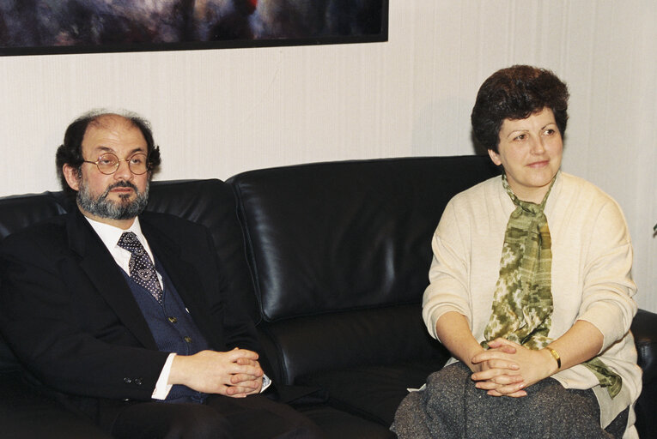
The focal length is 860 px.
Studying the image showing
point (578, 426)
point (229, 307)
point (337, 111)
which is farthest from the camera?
point (337, 111)

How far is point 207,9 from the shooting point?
280 centimetres

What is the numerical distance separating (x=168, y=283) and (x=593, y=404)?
1195 millimetres

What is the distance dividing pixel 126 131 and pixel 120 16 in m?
0.47

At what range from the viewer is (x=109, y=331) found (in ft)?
7.32

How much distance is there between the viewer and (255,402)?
2242 mm

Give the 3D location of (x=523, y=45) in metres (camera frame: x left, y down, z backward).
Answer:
(-0.77, -0.69, -3.42)

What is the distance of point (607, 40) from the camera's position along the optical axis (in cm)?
356

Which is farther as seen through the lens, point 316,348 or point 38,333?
point 316,348

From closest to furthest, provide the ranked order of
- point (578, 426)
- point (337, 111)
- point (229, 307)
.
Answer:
point (578, 426) < point (229, 307) < point (337, 111)

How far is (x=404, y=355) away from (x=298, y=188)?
2.09 feet

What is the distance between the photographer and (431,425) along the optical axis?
2.21m

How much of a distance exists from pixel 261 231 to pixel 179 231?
299mm

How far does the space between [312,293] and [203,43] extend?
894 millimetres

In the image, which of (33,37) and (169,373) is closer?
(169,373)

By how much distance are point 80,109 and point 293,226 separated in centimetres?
76

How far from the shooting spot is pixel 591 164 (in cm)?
365

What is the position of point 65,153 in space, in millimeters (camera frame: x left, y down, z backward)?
(748, -189, -2451)

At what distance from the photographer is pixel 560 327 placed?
241 centimetres

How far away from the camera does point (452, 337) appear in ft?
7.73

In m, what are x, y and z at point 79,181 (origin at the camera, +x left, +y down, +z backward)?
(0.69, -0.11, -2.40)

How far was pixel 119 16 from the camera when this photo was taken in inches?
105

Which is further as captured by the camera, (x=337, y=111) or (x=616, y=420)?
(x=337, y=111)
